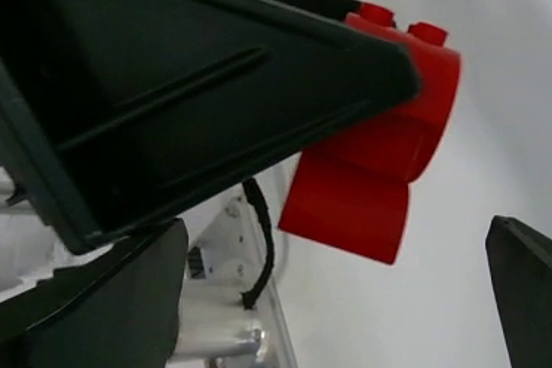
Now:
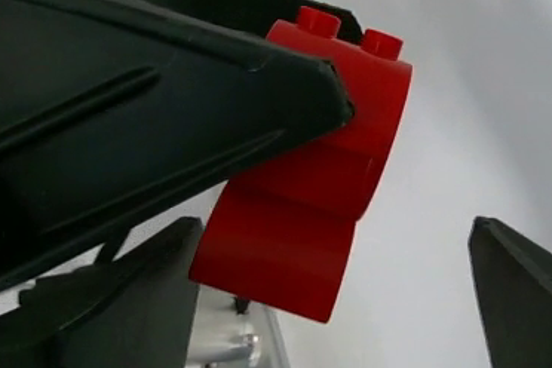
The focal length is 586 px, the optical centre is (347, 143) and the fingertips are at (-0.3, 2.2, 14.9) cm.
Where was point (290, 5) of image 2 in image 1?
[340, 3]
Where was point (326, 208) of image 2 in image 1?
[387, 172]
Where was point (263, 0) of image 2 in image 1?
out of view
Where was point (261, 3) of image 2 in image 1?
[315, 0]
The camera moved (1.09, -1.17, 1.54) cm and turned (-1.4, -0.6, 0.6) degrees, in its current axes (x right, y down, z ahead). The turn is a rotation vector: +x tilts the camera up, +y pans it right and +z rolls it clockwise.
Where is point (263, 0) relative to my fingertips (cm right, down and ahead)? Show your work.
In image 1: out of view, so can't triangulate
Depth ~ 17.2 cm
Right of the camera = (x - centre x) * depth / focal length = (263 - 347) * 17.2 / 586 = -2.5 cm
Down from the camera = (y - centre y) * depth / focal length = (0 - 143) * 17.2 / 586 = -4.2 cm
From the fingertips = (right, down, depth) - fingertips = (-2.5, -4.2, 17.2) - (-0.3, 2.2, 14.9) = (-2.2, -6.4, 2.3) cm
Between the fingers? no
